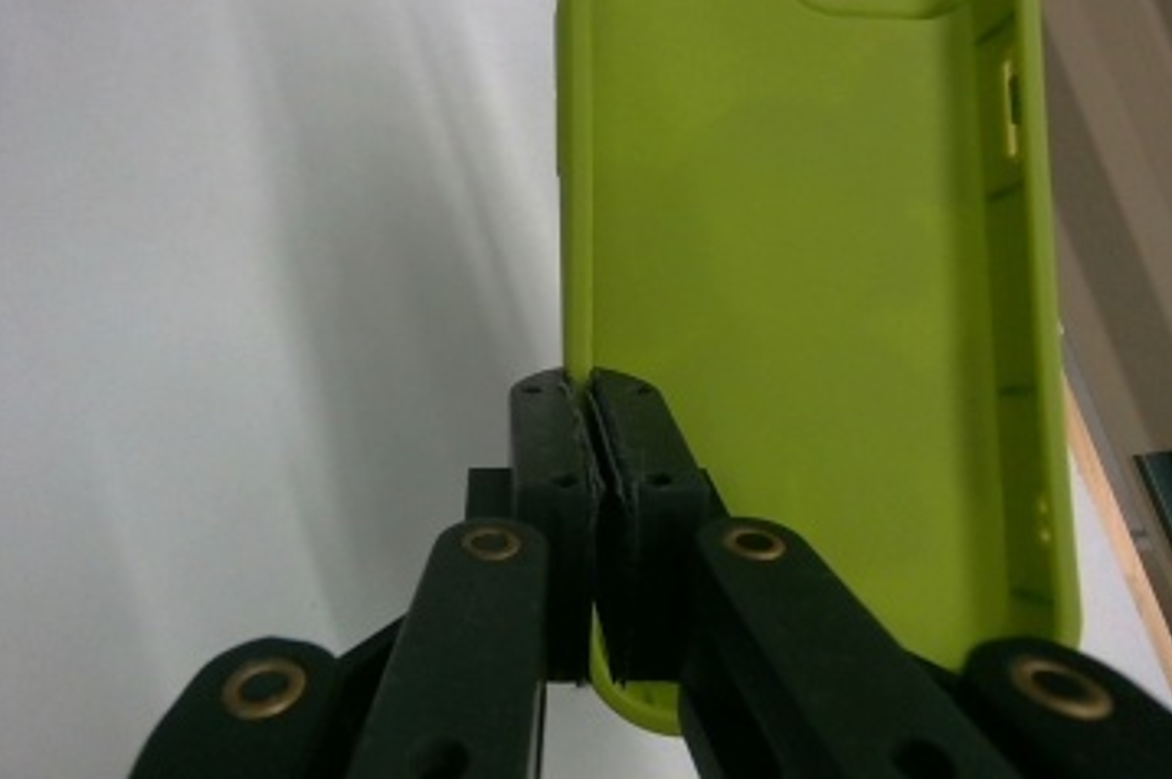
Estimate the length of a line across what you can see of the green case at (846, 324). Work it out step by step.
True span ≈ 6.6 cm
Opposite edges: (563, 343), (1057, 311)
Apparent span = √((1057 - 563)² + (343 - 311)²) = 495 px
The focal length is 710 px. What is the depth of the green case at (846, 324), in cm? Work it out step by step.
Distance = focal length · true span / apparent span = 710 · 6.6 / 495 = 9.5 cm
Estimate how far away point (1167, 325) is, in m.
1.133
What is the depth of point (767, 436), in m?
0.102
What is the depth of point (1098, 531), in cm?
36.2
